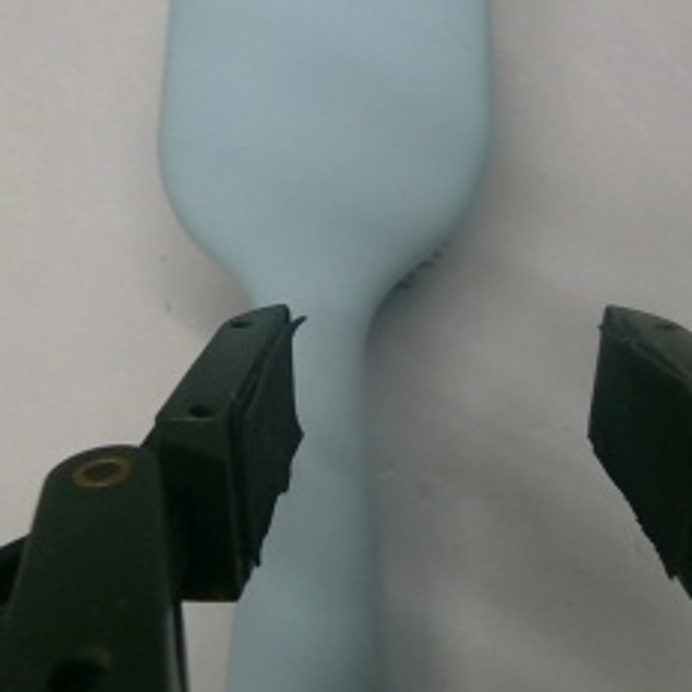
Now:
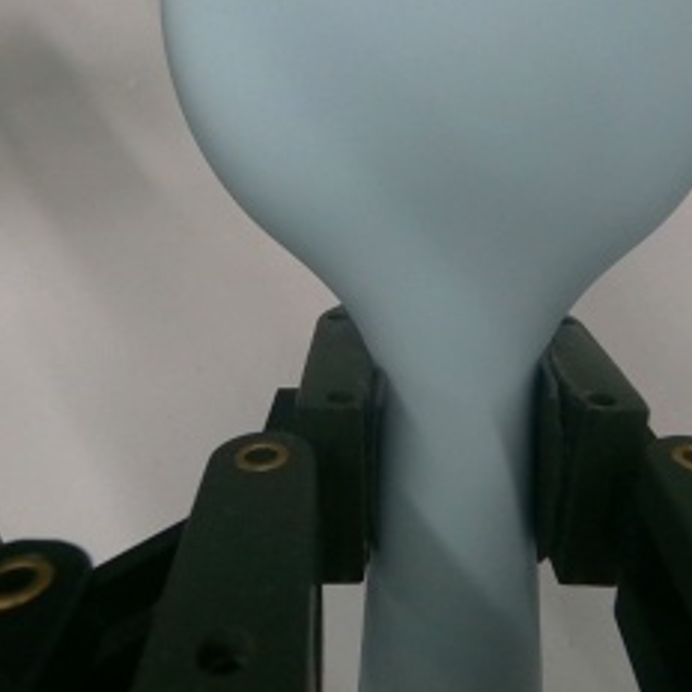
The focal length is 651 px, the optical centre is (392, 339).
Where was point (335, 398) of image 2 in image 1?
on the gripper
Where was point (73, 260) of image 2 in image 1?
out of view
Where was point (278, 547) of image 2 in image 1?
on the gripper
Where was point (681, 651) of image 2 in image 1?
on the gripper
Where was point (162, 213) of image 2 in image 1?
out of view
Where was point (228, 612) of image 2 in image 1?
on the gripper
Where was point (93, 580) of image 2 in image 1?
on the gripper
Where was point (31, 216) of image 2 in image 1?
out of view
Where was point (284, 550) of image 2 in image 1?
on the gripper
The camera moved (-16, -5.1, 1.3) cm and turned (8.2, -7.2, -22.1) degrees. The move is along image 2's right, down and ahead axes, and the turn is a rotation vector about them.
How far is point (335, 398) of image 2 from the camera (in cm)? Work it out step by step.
Same point in image 1: it moves with the camera, so can't triangulate
Depth ~ 7.9 cm
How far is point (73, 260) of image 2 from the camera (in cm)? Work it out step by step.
Same point in image 1: out of view, so can't triangulate
Depth ~ 21.6 cm
